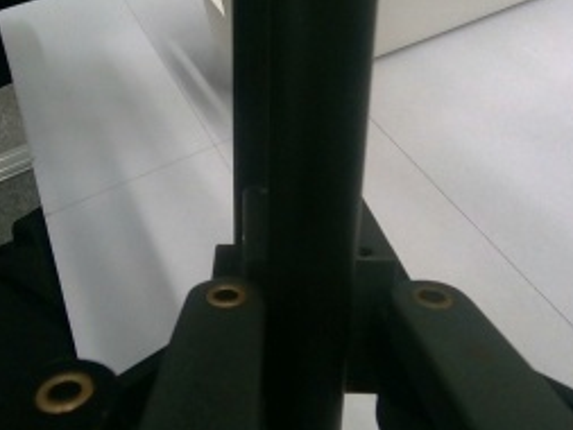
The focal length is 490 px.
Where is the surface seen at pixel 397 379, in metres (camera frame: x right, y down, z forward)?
(0.016, 0.024, 0.075)

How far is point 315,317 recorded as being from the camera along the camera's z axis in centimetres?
7.3

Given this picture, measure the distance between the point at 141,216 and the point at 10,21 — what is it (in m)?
0.262

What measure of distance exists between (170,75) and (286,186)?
30.4cm

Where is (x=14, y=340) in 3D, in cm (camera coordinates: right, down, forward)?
(-15.5, 7.2, 27.2)

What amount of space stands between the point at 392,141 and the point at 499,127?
0.205 feet

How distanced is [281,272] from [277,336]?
0.011m

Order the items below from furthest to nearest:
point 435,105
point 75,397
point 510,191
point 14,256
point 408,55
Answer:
point 14,256
point 408,55
point 435,105
point 510,191
point 75,397

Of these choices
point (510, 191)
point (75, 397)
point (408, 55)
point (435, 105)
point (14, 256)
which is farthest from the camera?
point (14, 256)

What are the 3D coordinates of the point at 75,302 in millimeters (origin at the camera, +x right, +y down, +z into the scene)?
(-106, 44, 243)

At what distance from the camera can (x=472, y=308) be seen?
7.5cm

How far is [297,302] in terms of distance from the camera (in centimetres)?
7.2

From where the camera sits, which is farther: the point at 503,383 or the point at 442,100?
the point at 442,100

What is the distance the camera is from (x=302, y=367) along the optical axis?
3.00 inches

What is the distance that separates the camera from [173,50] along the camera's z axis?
360 mm

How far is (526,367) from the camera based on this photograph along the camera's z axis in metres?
0.062

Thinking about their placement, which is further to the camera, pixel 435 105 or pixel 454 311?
pixel 435 105

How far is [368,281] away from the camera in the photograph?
0.083 meters

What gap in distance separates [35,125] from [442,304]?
321mm

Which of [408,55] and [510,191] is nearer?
[510,191]

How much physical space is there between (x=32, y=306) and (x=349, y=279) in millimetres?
294

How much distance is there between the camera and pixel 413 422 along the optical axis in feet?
0.231

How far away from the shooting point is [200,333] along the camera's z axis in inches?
2.62
